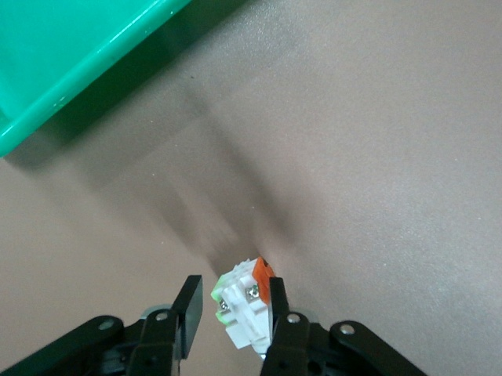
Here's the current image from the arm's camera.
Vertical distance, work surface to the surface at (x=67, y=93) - 2.8 centimetres
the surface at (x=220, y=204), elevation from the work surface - 0.0 centimetres
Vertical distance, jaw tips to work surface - 3.5 centimetres
